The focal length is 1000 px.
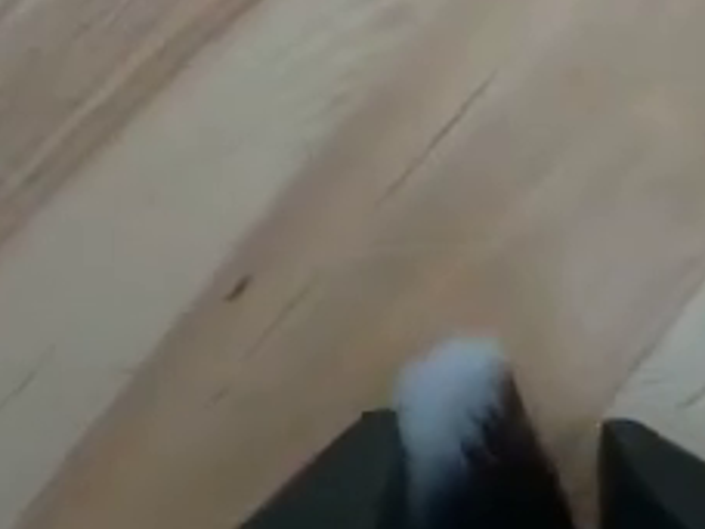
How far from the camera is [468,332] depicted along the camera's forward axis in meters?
0.107

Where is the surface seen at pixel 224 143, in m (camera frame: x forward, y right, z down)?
(0.110, -0.014, -0.013)

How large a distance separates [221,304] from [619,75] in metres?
0.050

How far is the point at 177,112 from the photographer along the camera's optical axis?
11.0 centimetres

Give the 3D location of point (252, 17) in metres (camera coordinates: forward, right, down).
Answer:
(0.110, -0.011, -0.027)

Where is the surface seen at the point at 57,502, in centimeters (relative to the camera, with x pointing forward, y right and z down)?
(10.8, -3.1, 2.5)

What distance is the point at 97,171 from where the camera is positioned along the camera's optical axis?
0.110 m

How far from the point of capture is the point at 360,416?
0.349 feet

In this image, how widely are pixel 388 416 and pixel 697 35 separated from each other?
0.053 metres

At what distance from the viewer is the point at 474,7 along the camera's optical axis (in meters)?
0.109

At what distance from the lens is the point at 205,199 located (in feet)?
0.358

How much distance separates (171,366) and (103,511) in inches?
0.66

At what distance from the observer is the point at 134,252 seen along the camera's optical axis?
0.358ft

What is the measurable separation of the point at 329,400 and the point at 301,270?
1.4 cm

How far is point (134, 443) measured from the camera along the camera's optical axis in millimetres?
108

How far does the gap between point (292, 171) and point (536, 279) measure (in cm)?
2.9

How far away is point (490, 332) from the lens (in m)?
0.107

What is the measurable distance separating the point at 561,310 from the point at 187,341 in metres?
0.040
